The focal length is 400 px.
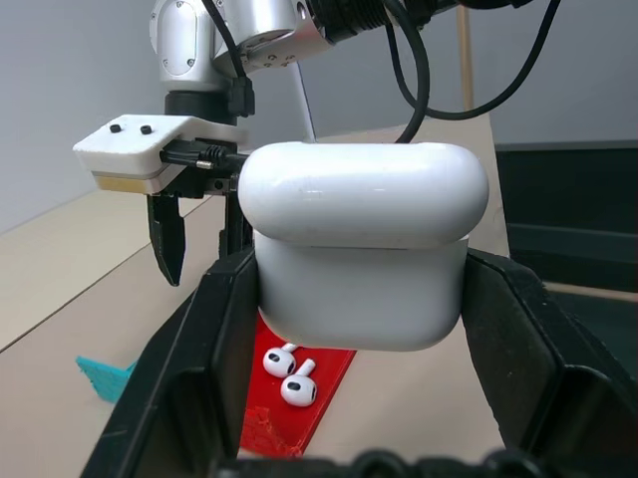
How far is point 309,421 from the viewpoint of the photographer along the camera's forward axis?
17.6 cm

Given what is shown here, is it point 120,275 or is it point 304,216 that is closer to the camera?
point 304,216

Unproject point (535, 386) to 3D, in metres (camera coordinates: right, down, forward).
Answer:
(0.035, 0.024, 0.063)

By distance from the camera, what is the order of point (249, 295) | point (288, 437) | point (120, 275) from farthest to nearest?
point (120, 275) > point (288, 437) > point (249, 295)

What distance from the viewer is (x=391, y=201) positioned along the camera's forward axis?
74mm

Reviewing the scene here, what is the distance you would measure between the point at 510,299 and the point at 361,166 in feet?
0.122

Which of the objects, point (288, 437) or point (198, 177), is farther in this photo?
point (198, 177)

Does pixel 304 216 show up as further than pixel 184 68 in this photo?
No

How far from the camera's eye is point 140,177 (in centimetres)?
18.6

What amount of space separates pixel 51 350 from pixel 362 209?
0.304m

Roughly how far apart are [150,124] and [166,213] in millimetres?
64

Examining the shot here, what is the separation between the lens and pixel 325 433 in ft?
0.568

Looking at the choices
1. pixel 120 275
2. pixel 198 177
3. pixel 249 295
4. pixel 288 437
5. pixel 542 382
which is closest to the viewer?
pixel 542 382

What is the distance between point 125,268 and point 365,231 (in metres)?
0.368

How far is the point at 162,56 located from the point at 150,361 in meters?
0.242

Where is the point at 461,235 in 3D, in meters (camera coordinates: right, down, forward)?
(0.028, -0.001, 0.078)

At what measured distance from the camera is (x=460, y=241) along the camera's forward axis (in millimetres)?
86

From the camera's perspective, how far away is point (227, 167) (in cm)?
19.7

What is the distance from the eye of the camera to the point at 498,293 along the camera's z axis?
77 millimetres

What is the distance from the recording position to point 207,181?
23.4 cm

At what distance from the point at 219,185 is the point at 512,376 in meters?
0.197

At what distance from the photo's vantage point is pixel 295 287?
90 mm

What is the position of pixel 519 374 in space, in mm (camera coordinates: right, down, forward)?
(35, 23, 67)
